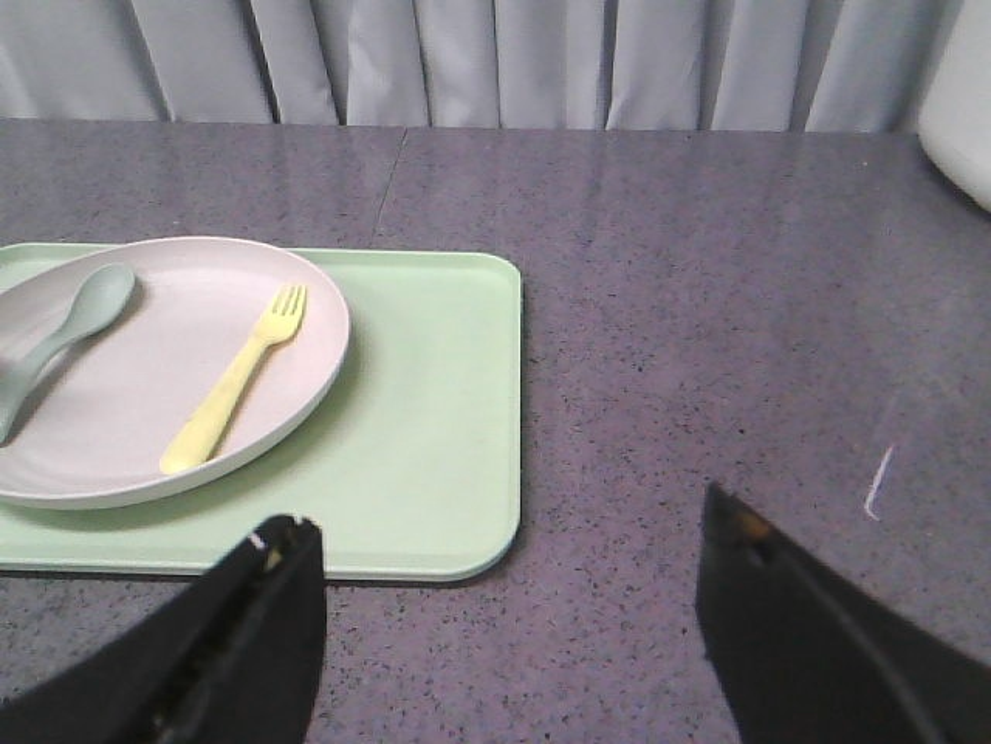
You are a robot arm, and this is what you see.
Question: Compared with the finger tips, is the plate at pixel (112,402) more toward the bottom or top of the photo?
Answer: top

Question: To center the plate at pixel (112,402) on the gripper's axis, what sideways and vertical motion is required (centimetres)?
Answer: left by 21.4 centimetres / down by 10.3 centimetres

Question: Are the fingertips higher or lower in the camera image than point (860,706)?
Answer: higher

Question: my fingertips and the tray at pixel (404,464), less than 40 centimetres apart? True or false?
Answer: true

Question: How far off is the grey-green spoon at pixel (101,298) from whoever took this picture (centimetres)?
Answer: 47.8 centimetres

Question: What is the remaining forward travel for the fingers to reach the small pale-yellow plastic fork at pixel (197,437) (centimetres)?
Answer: 25.5 centimetres

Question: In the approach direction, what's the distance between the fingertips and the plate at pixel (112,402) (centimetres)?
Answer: 28.8 centimetres

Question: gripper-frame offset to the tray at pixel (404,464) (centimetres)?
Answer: left by 4.9 centimetres / down by 11.8 centimetres / forward by 24.7 centimetres

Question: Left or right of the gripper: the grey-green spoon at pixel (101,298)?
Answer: left

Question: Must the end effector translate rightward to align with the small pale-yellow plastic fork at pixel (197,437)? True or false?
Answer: false

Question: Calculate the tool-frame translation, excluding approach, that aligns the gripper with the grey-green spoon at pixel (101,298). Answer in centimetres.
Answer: left by 24.8 centimetres / down by 6.4 centimetres

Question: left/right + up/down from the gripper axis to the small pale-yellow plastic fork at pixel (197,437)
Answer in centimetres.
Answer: left by 15.6 centimetres / down by 10.8 centimetres

